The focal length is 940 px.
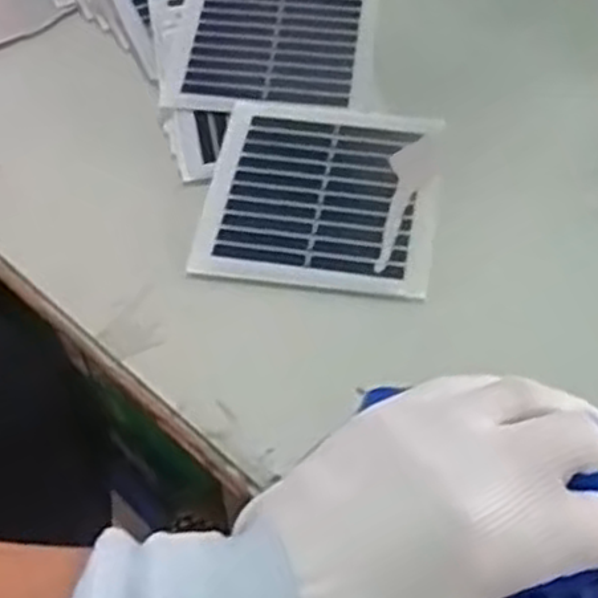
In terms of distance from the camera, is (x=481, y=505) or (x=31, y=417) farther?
(x=31, y=417)

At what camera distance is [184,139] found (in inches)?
16.64

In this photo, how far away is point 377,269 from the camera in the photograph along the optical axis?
1.218 ft

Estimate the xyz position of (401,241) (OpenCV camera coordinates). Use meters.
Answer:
(0.041, -0.023, 0.376)

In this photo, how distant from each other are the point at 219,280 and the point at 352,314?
55mm

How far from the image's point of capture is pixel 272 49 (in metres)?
0.44

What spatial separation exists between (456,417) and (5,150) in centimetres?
26.3

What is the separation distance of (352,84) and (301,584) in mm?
255

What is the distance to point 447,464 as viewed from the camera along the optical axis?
253 mm

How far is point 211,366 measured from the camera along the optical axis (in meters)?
0.35

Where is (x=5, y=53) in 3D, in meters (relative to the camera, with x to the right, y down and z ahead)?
(-0.149, -0.125, 0.475)

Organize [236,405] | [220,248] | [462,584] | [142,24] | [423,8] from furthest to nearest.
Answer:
[423,8] → [142,24] → [220,248] → [236,405] → [462,584]

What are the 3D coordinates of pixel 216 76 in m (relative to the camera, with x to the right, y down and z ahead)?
(-0.038, -0.104, 0.436)

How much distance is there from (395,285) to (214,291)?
7.2cm

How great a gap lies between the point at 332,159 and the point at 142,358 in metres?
0.12

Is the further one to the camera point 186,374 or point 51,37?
point 51,37

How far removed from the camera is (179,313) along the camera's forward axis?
1.202ft

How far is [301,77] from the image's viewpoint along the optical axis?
1.420 feet

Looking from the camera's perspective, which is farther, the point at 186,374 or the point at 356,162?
the point at 356,162

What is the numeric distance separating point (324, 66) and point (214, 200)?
91 mm

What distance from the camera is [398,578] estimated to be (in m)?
0.24

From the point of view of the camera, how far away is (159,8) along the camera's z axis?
1.550 ft

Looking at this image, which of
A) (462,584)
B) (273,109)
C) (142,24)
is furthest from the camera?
(142,24)
